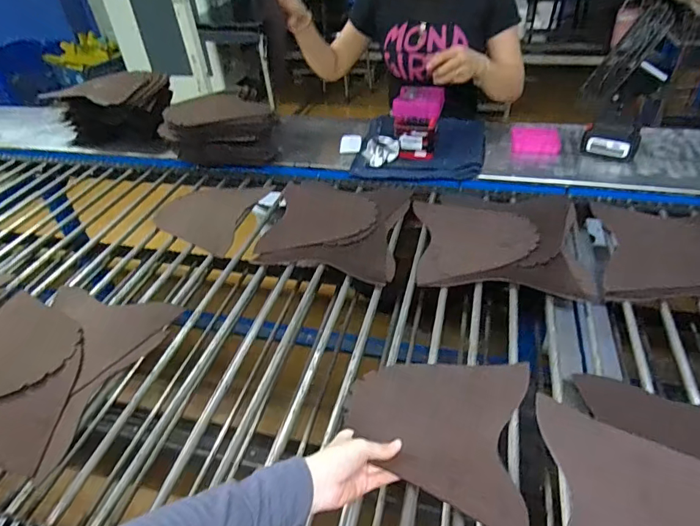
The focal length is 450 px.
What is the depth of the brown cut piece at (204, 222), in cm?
101.9
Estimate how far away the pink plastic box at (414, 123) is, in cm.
109.0
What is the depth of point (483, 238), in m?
0.866
